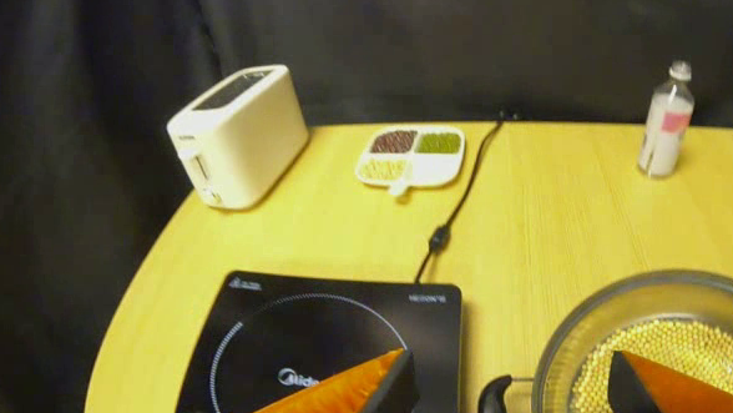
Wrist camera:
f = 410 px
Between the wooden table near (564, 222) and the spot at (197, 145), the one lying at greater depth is the spot at (197, 145).
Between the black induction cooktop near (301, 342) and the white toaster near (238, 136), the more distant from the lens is the white toaster.
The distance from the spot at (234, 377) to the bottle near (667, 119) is 60.1 cm.
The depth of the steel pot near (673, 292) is 26.2 cm.
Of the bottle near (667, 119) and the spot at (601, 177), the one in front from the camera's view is the bottle near (667, 119).
